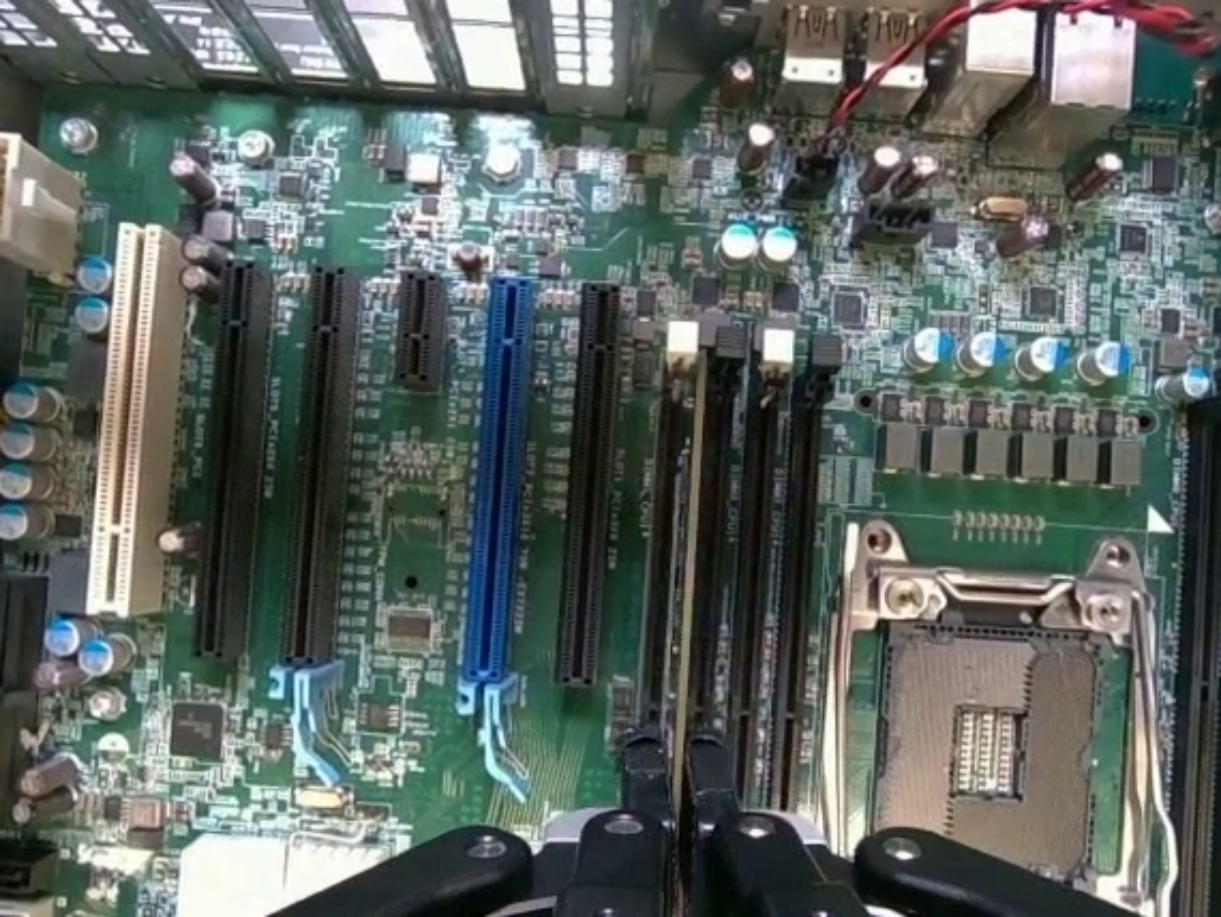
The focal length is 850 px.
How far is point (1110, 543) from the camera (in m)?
0.194
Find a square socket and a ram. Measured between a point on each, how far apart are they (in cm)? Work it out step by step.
Square socket: pixel (990, 729), depth ≈ 19.2 cm
Ram: pixel (677, 558), depth ≈ 19.2 cm
Offset across the image ≈ 8.2 cm
Depth offset = 19.2 - 19.2 = 0.0 cm
Total distance = √(offset across the image² + depth offset²) = √(8.2² + 0.0²) = 8.2 cm
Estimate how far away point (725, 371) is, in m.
0.187
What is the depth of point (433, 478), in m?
0.195
